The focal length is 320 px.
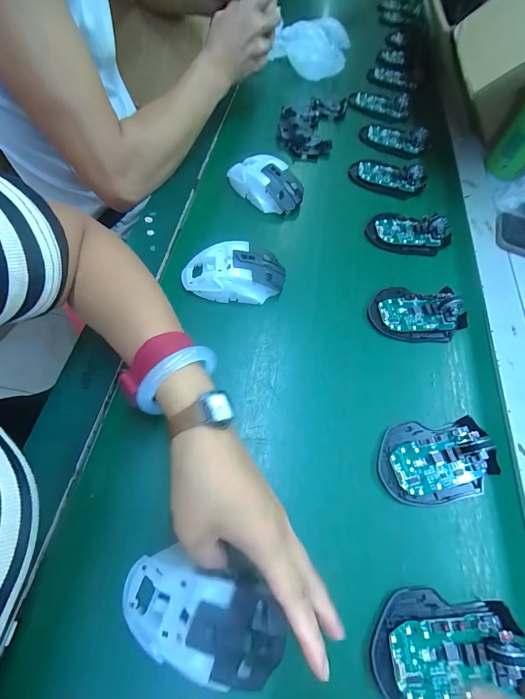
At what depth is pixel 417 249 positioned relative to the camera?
43.9 centimetres

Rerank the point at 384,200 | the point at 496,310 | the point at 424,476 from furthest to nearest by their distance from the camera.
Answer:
the point at 384,200, the point at 496,310, the point at 424,476

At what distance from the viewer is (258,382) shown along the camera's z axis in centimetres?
32.9

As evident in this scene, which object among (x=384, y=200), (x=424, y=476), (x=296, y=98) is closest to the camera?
(x=424, y=476)

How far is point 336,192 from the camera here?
1.574 feet

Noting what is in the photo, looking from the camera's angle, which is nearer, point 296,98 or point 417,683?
point 417,683

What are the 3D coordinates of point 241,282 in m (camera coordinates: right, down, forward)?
(-0.023, -0.074, 0.353)

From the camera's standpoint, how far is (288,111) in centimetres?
55.7

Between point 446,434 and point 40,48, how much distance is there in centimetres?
53.3

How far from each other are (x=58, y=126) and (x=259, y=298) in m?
0.29

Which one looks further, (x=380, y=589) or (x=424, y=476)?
(x=424, y=476)

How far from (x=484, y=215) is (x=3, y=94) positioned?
0.67 meters

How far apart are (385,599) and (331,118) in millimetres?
685

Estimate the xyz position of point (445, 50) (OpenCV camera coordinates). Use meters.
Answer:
(0.288, -0.472, 0.507)

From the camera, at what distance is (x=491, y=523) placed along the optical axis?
0.29m

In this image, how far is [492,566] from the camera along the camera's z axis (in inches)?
10.92

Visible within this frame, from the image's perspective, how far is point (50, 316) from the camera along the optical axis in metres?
1.04

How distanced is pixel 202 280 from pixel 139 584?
0.28 meters

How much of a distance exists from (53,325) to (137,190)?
0.83 metres

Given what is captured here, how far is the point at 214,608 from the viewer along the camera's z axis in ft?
0.68

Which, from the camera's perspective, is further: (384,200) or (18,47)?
(384,200)

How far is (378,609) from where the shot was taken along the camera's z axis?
25.3 centimetres

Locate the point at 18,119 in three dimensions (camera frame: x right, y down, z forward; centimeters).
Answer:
(-31.9, -30.1, 41.9)
